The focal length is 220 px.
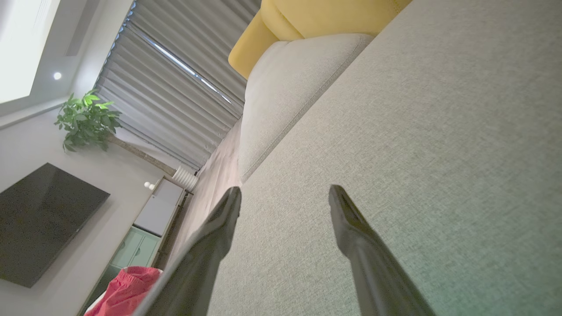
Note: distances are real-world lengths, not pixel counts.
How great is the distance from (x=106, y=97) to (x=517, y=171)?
4554mm

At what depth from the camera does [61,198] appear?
2.15m

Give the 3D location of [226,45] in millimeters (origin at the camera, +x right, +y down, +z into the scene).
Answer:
(-824, -1938, 3206)

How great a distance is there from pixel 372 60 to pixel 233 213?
0.33 m

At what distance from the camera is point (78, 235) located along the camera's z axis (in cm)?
210.6

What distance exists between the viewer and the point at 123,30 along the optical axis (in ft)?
9.72

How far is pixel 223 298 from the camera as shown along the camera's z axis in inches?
10.57

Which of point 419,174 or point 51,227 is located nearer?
point 419,174

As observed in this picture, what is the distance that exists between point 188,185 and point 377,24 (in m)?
3.30

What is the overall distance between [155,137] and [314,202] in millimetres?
4263

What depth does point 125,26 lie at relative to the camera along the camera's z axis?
2940 millimetres

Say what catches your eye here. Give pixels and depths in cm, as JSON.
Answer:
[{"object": "garment", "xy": [124, 292], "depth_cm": 40.7}, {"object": "plant", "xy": [86, 120], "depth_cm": 265.2}, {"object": "television", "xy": [41, 223], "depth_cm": 187.5}]

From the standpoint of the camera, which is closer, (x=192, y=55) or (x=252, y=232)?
(x=252, y=232)

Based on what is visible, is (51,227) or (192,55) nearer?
(51,227)

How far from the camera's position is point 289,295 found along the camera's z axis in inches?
7.65

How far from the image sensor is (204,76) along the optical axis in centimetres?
338.4

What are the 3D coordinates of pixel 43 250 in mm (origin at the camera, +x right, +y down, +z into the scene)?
(-2053, 654, 1752)

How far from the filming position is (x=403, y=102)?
21.3 centimetres
